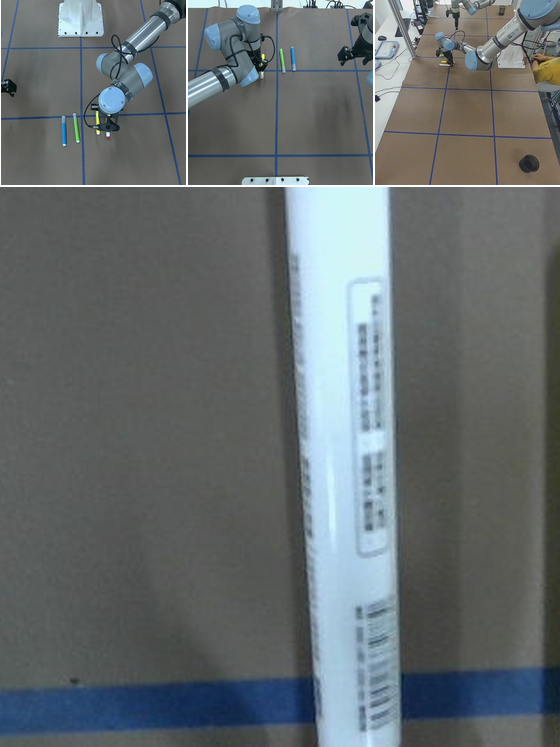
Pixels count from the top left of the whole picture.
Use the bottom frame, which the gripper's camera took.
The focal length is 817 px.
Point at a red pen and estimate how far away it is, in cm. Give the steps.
Location: (352, 457)
Edge pixels: (301, 450), (393, 447)
Span in pixels = sqrt((393 - 301)**2 + (450 - 447)**2) = 92 px
Physical span ~ 1.5 cm
Depth = focal length * physical span / span in pixels = 817 * 1.5 / 92 = 13.3 cm
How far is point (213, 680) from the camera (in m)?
0.157
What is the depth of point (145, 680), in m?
0.158
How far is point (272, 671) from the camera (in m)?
0.156
